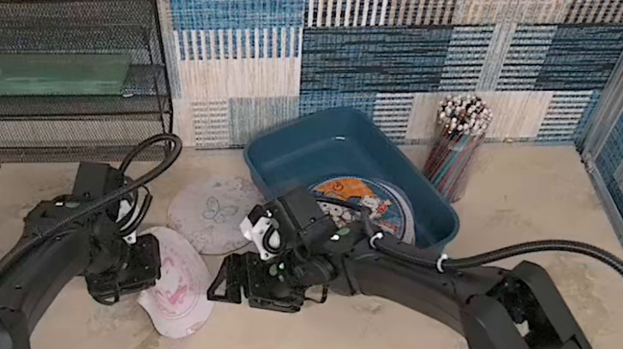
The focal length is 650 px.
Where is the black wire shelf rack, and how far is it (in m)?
(47, 70), 0.992 m
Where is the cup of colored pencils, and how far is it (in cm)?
(464, 118), 102.4 cm
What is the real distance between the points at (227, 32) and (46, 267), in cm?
60.8
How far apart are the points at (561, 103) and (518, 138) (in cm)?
10.2
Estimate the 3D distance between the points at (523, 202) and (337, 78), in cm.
39.6
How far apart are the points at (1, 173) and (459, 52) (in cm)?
85.6
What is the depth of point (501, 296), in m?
0.600
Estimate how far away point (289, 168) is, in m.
1.211
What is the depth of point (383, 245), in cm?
71.2
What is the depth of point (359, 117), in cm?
120.3
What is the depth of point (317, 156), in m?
1.211
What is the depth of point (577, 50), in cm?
111.3
